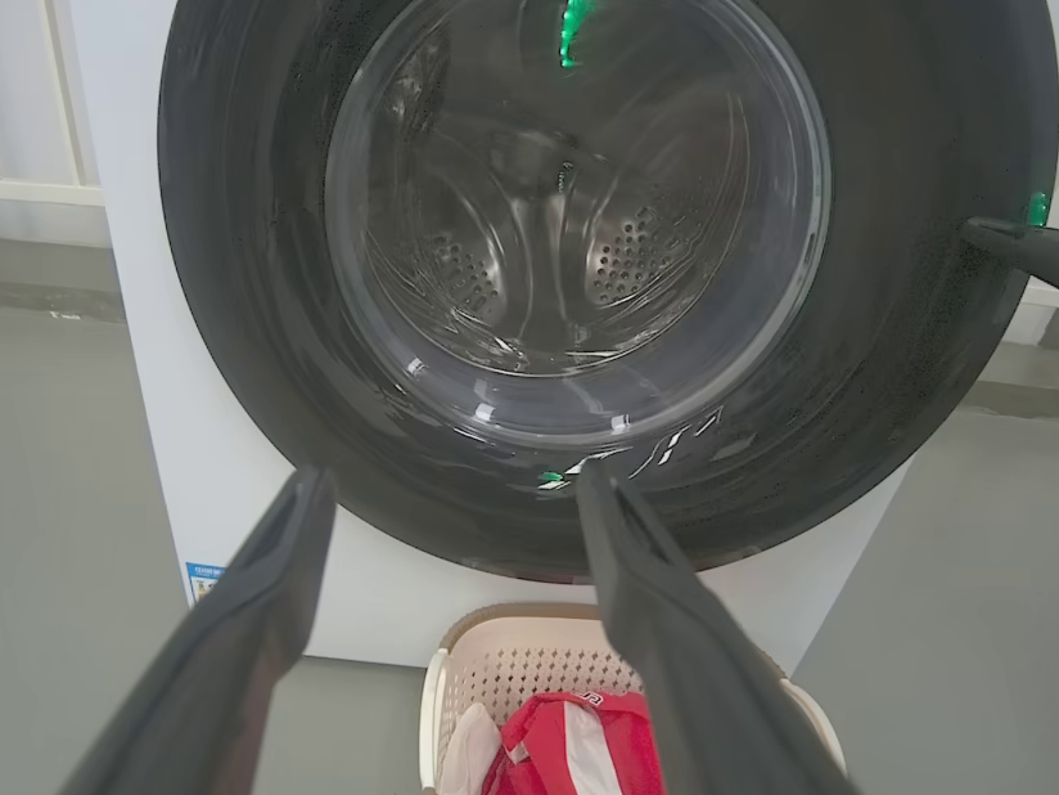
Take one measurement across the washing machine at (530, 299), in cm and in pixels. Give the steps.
Real size ≈ 55.0 cm
Edge pixels: (125, 299), (1018, 299)
Apparent size = 1018 − 125 = 893 px
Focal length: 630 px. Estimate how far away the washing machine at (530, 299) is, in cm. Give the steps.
Distance = focal length × real size / apparent size = 630 × 55.0 / 893 = 38.8 cm
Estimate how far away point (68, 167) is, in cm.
117.7
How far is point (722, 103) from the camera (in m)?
0.365
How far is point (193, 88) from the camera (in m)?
0.340
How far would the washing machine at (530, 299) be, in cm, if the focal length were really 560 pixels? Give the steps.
Distance = focal length × real size / apparent size = 560 × 55.0 / 893 = 34.5 cm
